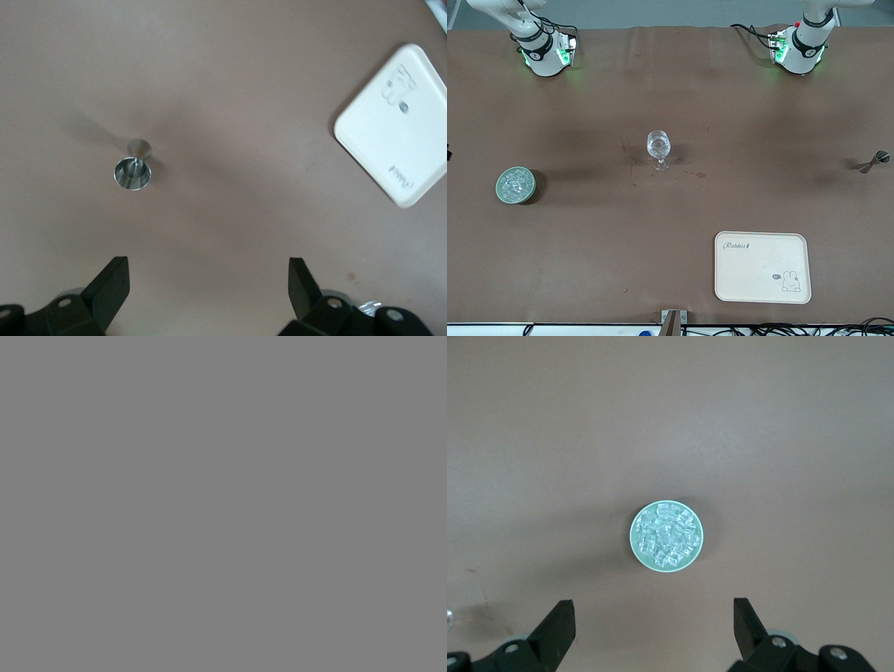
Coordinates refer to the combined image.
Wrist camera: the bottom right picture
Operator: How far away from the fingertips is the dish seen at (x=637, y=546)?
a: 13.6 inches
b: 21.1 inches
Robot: a: 13.6 inches
